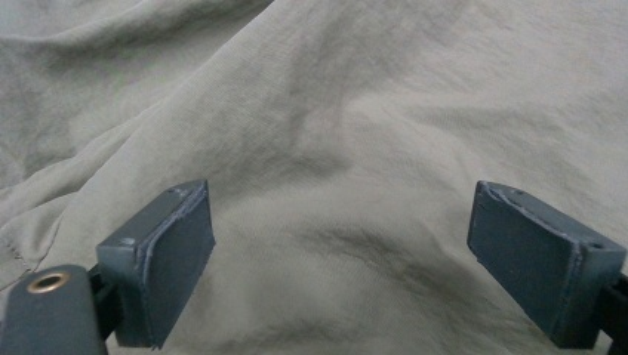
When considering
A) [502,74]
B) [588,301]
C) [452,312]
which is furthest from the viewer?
[502,74]

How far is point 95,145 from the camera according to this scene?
0.148 m

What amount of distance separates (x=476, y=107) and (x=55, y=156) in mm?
205

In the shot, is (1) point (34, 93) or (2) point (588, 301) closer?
(2) point (588, 301)

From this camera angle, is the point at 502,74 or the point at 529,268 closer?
the point at 529,268

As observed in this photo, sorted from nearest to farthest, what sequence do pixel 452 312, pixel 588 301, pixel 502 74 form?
pixel 588 301 → pixel 452 312 → pixel 502 74

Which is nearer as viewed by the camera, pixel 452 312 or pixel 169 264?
pixel 169 264

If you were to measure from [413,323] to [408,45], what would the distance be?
138mm

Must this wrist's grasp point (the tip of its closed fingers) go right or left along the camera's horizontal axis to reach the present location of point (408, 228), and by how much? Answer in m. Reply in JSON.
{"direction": "right", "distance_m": 0.031}

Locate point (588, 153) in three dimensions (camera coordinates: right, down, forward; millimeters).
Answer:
(128, -11, 149)

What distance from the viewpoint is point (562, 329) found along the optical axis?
6.6cm

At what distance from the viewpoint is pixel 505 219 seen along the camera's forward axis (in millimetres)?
80

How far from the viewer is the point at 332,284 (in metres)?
0.125

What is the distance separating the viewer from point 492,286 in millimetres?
122

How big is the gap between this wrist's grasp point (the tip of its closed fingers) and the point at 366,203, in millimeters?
32

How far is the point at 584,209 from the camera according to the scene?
0.138 m

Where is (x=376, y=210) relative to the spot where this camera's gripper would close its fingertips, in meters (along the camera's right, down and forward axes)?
(0.019, 0.008, 0.027)

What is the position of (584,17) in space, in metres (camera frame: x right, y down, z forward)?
(0.159, -0.094, 0.188)

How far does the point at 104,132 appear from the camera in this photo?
0.507ft

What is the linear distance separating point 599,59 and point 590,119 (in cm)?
4.2

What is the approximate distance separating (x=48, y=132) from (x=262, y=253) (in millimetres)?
120

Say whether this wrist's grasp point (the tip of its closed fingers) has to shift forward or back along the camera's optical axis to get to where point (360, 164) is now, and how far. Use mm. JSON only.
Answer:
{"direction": "forward", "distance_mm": 37}

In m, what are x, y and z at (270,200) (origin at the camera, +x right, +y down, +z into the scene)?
(-0.019, 0.010, 0.141)

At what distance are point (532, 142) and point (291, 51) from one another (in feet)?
0.395

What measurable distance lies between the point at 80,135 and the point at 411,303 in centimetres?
16.7

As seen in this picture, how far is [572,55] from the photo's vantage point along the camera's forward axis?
177 mm

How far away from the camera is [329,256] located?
13.0cm
